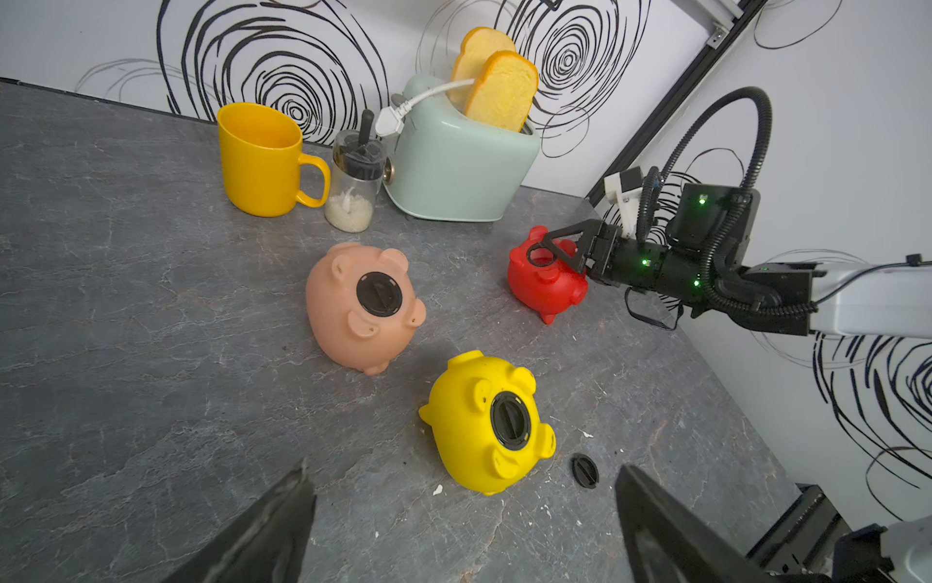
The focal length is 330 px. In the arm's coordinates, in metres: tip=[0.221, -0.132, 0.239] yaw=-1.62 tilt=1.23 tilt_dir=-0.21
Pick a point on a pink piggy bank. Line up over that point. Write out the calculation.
Pink piggy bank: pixel (367, 312)
Where the gripper would land: (337, 556)
Error right in the image ≈ -0.027 m (measured parallel to the ground, though from here the point appears right of the landing spot)
Error up in the image ≈ 0.154 m
Image right, in the arm's axes = (cos(yaw), sin(yaw)) = (cos(-1.62), sin(-1.62)) = (-0.049, -0.999)
Image up, in the arm's axes = (-sin(yaw), cos(yaw)) = (0.999, -0.049)
Move = error right × image right + error up × image up = -0.027 × (-0.049, -0.999) + 0.154 × (0.999, -0.049) = (0.155, 0.019) m
Target = tip + move = (0.221, -0.132) + (0.155, 0.019) = (0.376, -0.113) m
Length of the move = √(0.155² + 0.019²) = 0.156 m
Lined up to begin with (within 0.02 m)? 0.156 ≥ 0.02, so no
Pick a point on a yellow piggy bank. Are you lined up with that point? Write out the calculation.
Yellow piggy bank: pixel (493, 438)
Where the gripper would land: (337, 556)
Error right in the image ≈ 0.093 m
Error up in the image ≈ 0.069 m
Image right, in the arm's axes = (cos(yaw), sin(yaw)) = (cos(-1.62), sin(-1.62)) = (-0.049, -0.999)
Image up, in the arm's axes = (-sin(yaw), cos(yaw)) = (0.999, -0.049)
Move = error right × image right + error up × image up = 0.093 × (-0.049, -0.999) + 0.069 × (0.999, -0.049) = (0.064, -0.096) m
Target = tip + move = (0.221, -0.132) + (0.064, -0.096) = (0.285, -0.228) m
Length of the move = √(0.064² + (-0.096)²) = 0.115 m
Lined up (within 0.02 m)? 0.115 ≥ 0.02, so no
